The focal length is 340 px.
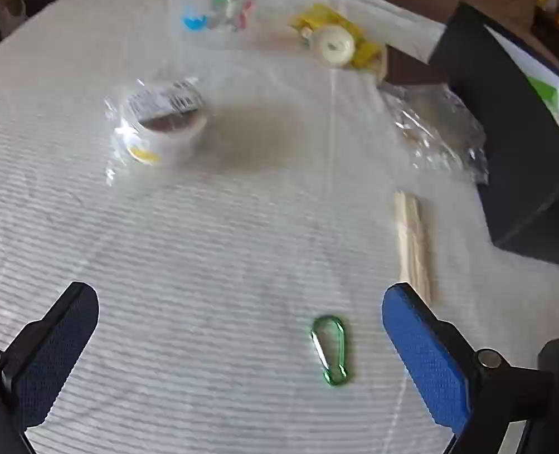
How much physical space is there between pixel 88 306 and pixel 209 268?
0.343ft

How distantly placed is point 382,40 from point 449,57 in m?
0.107

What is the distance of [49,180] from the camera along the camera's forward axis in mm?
194

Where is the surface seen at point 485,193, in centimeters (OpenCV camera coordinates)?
(21.1, -2.8, 30.5)

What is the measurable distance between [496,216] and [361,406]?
0.723ft

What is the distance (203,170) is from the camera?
23.5 cm

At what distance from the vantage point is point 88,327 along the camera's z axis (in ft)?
0.319

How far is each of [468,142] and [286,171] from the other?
197mm

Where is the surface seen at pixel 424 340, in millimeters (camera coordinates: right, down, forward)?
(41, 33, 88)

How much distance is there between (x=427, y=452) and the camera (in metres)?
0.173

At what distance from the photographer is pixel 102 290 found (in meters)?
0.173

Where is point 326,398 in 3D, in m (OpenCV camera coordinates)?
(0.029, 0.098, 0.179)

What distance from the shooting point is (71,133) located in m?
0.218

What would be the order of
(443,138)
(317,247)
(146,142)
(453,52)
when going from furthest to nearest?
(453,52)
(443,138)
(317,247)
(146,142)

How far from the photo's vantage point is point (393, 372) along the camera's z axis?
197 mm

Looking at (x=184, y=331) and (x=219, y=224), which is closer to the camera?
(x=184, y=331)

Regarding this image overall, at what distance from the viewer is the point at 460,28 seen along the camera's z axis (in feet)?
1.200

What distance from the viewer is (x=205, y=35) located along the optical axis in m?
0.302

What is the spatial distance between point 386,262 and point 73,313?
20.4cm

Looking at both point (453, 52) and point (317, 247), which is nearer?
point (317, 247)

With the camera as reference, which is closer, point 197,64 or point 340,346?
point 340,346

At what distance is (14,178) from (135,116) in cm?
10.0

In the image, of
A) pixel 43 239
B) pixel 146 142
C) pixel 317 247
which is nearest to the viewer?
pixel 43 239
